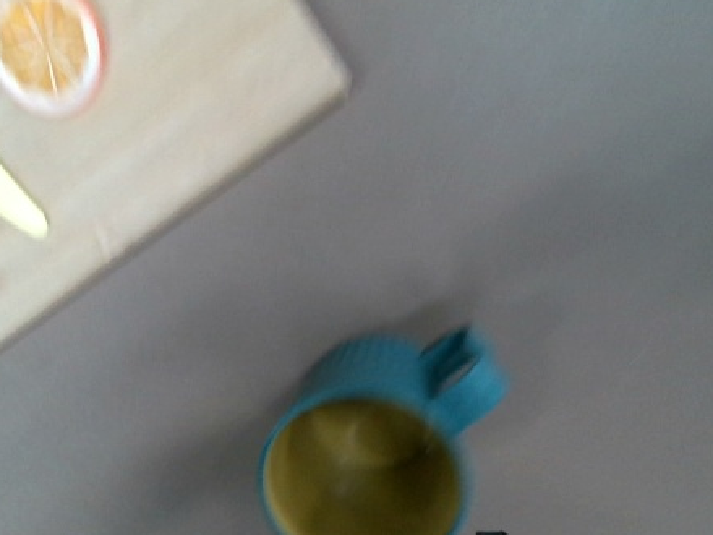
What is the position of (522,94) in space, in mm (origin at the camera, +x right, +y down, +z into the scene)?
(79, -82, 310)

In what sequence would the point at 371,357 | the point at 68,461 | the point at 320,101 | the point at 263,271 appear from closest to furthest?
the point at 371,357 → the point at 320,101 → the point at 263,271 → the point at 68,461

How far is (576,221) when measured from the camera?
315mm

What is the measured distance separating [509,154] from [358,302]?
0.346 feet

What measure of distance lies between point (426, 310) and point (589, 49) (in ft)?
0.477

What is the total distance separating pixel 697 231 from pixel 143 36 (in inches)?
11.03

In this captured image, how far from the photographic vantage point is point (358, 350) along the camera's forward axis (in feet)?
1.010

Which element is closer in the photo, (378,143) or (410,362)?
(410,362)

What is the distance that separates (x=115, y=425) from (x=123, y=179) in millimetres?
143

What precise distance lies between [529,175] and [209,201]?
160mm

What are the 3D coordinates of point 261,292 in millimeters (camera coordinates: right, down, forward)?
(-51, 14, 334)

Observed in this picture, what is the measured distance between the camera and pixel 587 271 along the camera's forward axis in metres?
0.318

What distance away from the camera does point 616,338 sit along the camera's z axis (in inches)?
12.65

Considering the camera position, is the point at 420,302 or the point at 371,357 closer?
the point at 371,357

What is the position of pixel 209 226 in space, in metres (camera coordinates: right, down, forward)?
(-0.077, -0.022, 0.331)

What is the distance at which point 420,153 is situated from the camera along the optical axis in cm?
31.9

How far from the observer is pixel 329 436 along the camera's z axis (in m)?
0.323

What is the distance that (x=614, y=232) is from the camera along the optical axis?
314 millimetres

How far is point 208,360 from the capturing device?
0.342m

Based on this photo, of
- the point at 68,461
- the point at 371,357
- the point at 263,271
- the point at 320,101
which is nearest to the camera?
the point at 371,357

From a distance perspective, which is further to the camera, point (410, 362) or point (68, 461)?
point (68, 461)

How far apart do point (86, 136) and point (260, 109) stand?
0.087m

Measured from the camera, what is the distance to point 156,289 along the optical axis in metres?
0.339
